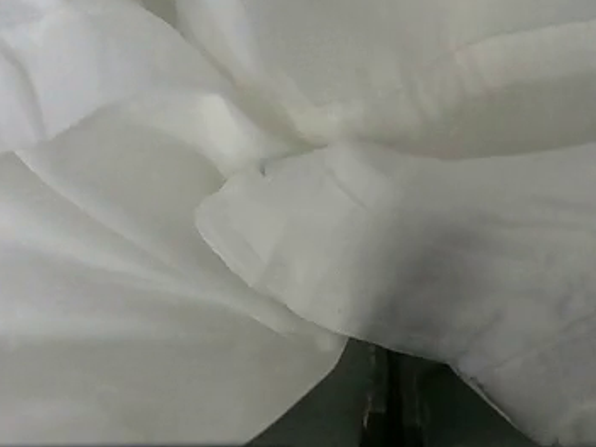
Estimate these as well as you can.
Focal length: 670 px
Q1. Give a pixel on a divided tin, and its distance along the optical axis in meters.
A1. I don't see any divided tin in this image.

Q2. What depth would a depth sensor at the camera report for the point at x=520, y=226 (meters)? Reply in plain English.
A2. The point at x=520, y=226 appears at a camera distance of 0.119 m.

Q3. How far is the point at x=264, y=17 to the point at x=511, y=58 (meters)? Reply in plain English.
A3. The segment joining the point at x=264, y=17 and the point at x=511, y=58 has a length of 0.046 m.

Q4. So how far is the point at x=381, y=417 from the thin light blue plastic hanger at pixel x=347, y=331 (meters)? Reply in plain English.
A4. The camera can't see the thin light blue plastic hanger from here.

